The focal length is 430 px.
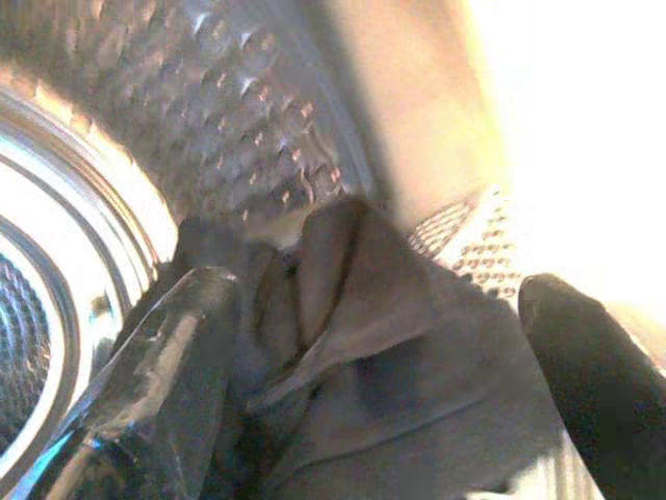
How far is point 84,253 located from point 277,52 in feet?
1.112

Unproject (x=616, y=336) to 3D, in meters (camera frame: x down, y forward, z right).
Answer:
(0.014, 0.069, 0.046)

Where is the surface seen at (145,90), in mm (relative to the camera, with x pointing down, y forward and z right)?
(-156, 412, -187)

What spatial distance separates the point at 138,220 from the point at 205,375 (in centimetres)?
48.1

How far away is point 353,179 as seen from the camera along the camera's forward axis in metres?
0.361

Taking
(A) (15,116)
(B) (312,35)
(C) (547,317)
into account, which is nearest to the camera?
(C) (547,317)

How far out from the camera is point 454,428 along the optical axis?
127 millimetres

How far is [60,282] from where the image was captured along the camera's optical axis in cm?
48.7

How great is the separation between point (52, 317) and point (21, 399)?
98mm

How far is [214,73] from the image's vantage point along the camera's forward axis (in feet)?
1.200

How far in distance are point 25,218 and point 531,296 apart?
1.794ft

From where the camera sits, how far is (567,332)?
8.2cm

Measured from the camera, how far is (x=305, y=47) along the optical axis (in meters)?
0.308

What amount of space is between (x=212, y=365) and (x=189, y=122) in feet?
1.304

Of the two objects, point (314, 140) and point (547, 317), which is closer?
point (547, 317)

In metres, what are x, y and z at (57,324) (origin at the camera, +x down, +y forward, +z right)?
(0.087, 0.486, -0.321)

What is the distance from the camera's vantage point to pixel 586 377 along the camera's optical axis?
0.257 ft

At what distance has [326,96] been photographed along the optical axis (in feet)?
1.067

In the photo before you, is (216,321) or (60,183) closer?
(216,321)

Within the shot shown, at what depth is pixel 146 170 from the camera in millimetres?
487

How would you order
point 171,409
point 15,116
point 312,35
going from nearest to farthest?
point 171,409 < point 312,35 < point 15,116

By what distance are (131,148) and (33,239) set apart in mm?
152

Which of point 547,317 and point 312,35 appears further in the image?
point 312,35
